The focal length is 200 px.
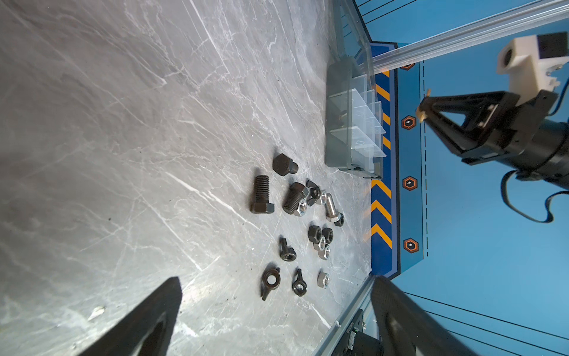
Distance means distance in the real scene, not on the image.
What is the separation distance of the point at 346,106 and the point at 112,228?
1.201ft

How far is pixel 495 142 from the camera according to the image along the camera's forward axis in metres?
0.222

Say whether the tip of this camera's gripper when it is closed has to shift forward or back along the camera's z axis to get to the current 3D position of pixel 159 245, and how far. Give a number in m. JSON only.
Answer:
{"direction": "forward", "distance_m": 0.055}

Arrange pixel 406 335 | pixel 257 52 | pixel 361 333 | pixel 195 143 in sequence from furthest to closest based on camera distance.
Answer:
1. pixel 361 333
2. pixel 257 52
3. pixel 195 143
4. pixel 406 335

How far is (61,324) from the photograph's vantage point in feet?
0.361

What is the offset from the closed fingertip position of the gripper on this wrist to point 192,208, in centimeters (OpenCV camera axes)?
(-7.3, -2.4, 7.6)

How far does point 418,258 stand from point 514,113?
1.904 feet

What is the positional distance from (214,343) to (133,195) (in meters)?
0.150

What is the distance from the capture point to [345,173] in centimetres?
47.7

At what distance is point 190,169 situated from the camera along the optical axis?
170 millimetres

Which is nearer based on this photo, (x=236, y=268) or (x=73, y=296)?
(x=73, y=296)

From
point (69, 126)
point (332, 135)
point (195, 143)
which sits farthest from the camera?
point (332, 135)

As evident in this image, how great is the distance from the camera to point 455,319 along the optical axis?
1.971 ft

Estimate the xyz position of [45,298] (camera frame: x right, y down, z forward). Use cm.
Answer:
(-12.4, 6.2, 10.6)

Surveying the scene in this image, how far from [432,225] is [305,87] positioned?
62.7 centimetres

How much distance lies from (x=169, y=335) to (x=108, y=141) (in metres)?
0.113

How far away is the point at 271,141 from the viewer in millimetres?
257

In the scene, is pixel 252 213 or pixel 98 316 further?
pixel 252 213

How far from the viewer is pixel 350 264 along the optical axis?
1.645ft

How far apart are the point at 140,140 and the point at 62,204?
5.4cm

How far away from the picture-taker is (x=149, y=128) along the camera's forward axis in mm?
146

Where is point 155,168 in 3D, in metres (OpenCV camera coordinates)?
(-0.091, -0.005, 0.149)

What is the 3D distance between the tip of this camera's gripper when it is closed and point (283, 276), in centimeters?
19.8

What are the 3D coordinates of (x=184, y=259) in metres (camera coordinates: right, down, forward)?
(-0.077, 0.065, 0.165)

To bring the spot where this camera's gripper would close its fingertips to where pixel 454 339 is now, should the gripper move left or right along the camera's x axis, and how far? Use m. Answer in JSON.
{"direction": "right", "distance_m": 0.056}

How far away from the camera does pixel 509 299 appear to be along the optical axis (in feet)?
1.771
